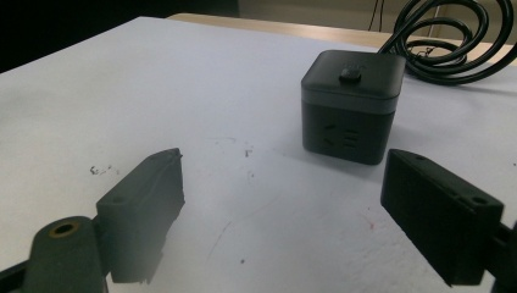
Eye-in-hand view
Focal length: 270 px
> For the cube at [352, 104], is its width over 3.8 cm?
yes
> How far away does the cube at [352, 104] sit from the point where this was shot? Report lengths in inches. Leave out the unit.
6.3
